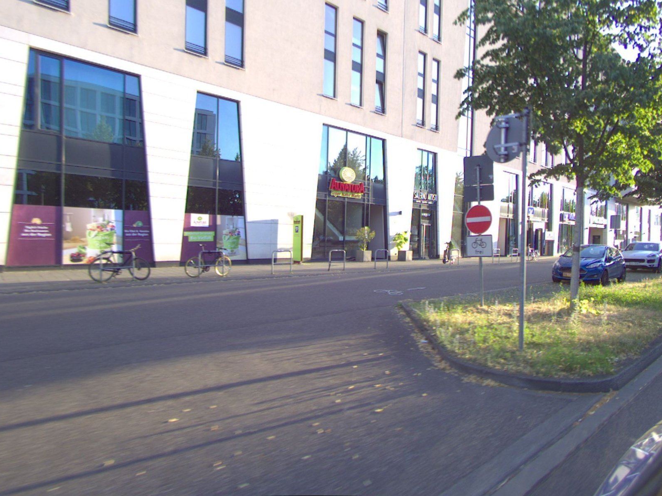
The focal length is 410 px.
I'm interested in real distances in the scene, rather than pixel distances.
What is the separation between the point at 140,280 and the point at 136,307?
3.97m

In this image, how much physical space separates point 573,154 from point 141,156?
13597 millimetres

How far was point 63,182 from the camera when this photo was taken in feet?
43.3

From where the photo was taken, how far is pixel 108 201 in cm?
1416

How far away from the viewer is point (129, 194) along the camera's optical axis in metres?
14.6

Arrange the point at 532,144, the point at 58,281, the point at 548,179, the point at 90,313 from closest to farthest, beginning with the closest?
the point at 532,144 < the point at 90,313 < the point at 548,179 < the point at 58,281

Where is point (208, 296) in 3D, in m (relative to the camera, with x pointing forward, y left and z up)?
(9.71, 2.93, -1.11)

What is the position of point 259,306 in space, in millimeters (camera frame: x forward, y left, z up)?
(8744, 1529, -1206)

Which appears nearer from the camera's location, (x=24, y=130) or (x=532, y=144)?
(x=532, y=144)

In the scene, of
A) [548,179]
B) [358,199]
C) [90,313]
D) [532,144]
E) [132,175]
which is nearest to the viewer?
[532,144]

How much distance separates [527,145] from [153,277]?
1068cm

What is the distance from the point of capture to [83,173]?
13.6m

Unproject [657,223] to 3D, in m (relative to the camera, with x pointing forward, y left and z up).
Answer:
(70.69, -54.21, 3.90)

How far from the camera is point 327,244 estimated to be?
21.3 m

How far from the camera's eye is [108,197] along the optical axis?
14.2 meters

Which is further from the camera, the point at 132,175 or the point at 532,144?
the point at 132,175

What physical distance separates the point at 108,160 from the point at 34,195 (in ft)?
8.30

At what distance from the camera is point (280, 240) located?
19073mm

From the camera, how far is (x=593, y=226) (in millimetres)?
55957

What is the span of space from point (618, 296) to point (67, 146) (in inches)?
645

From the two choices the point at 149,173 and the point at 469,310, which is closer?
the point at 469,310

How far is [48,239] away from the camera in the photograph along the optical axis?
42.7 ft

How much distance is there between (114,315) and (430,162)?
23303 mm
